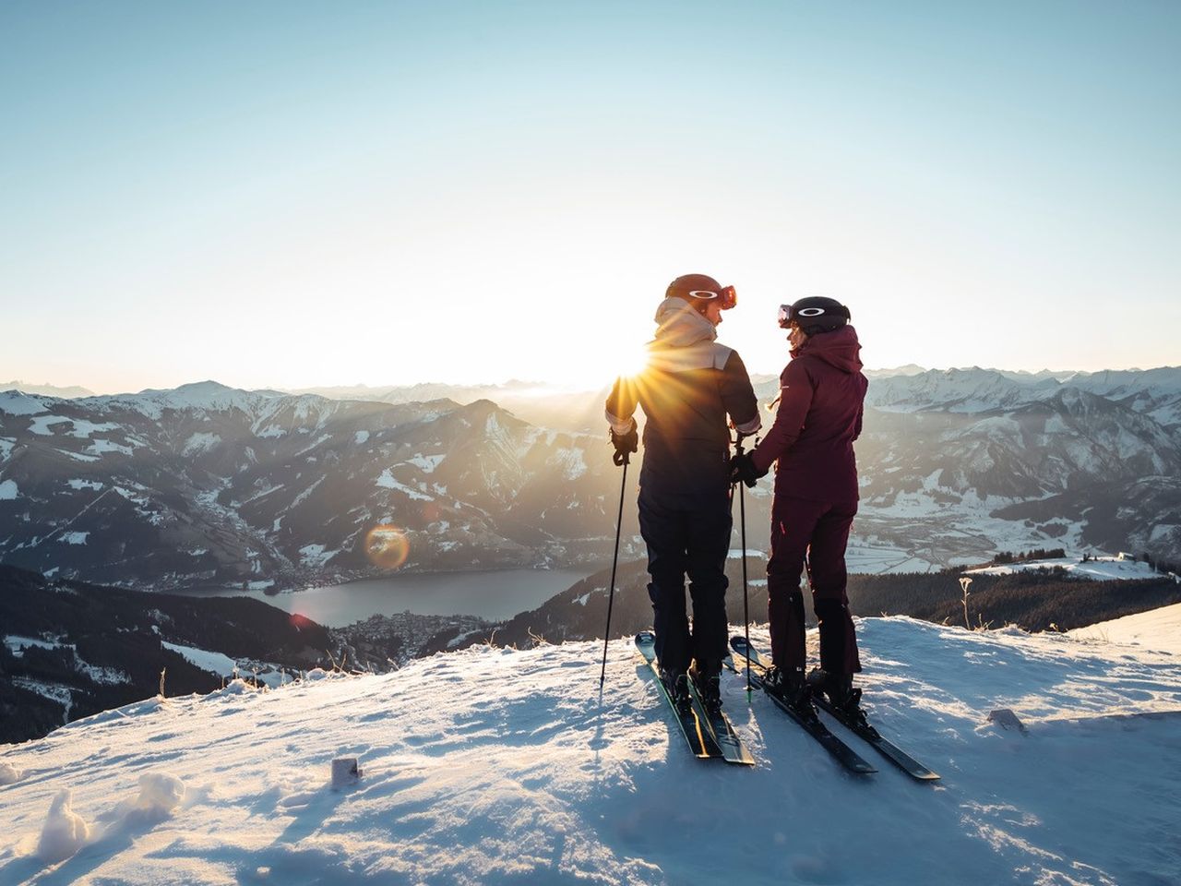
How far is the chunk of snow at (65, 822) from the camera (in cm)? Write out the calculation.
Opposite edges: (68, 790), (42, 860)
True span ~ 38.0 cm
Span in the image = sqrt((68 - 42)**2 + (860 - 790)**2) = 75 px
Focal length ~ 620 px
Depth = focal length * true span / span in the image = 620 * 38.0 / 75 = 314.1 cm
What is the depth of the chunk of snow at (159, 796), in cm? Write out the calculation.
Opposite edges: (136, 794), (184, 794)
True span ~ 28.4 cm
Span in the image = 184 - 136 = 48 px
Depth = focal length * true span / span in the image = 620 * 28.4 / 48 = 366.8 cm
